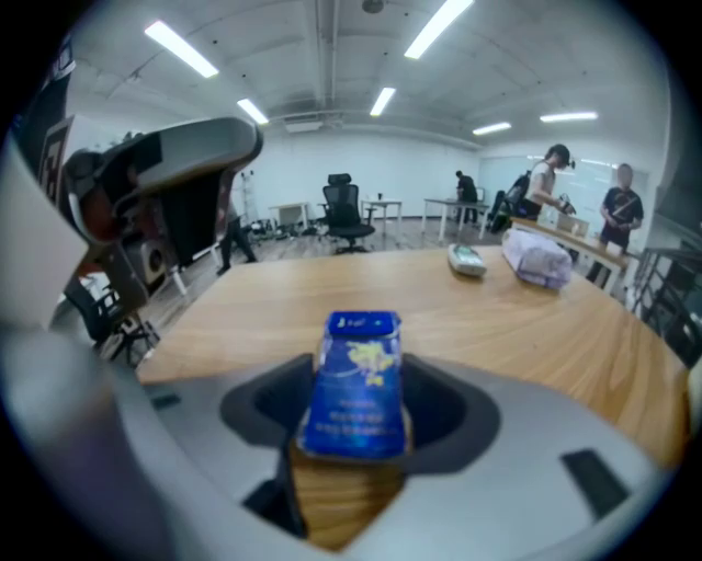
How far into the scene is the spot at pixel (x=351, y=249), counting from the camera? Reply in plain English.
Its depth is about 221 cm.
Estimate the distance from the camera to the spot at pixel (x=372, y=286). Reply in plain English.
23 cm.
Calculate the distance from the spot at pixel (x=387, y=153) to the spot at pixel (x=372, y=286). Reply in plain English.
About 545 cm.
Looking at this photo, what's the depth of the spot at pixel (x=329, y=208)? Reply in plain English.
About 212 cm.
